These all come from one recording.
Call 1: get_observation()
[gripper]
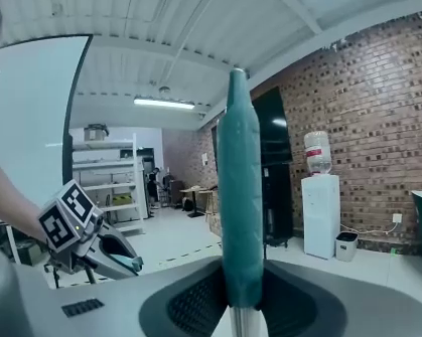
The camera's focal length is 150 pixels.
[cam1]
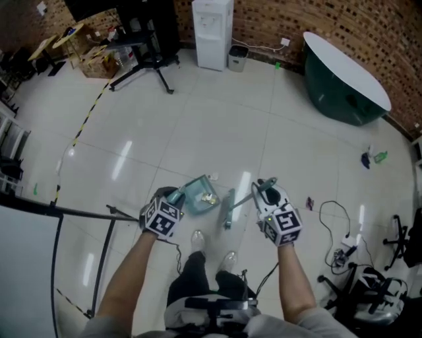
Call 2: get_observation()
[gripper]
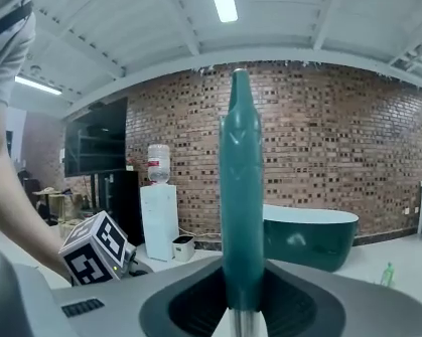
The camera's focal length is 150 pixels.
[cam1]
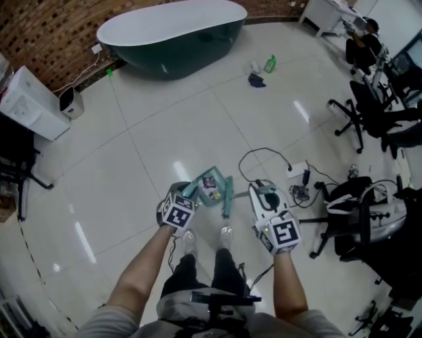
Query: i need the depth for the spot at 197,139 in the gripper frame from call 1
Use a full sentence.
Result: The camera sees the spot at 197,139 in the gripper frame from call 1 at a depth of 14.7 feet.
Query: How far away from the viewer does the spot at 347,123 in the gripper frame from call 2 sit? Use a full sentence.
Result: As far as I can tell, the spot at 347,123 in the gripper frame from call 2 is 4.4 feet from the camera.
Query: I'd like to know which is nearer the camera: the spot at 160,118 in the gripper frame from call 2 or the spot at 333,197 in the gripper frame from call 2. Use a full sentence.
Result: Of the two, the spot at 160,118 in the gripper frame from call 2 and the spot at 333,197 in the gripper frame from call 2, the one nearest the camera is the spot at 333,197 in the gripper frame from call 2.
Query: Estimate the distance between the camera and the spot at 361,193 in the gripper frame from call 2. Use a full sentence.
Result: Looking through the camera, the spot at 361,193 in the gripper frame from call 2 is about 4.1 feet away.
